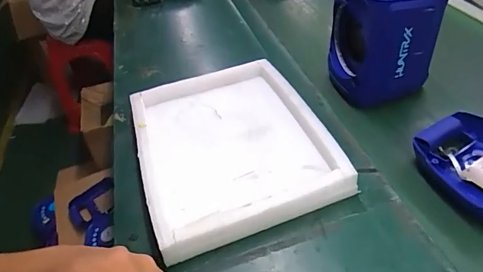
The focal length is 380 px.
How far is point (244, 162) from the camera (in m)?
0.614
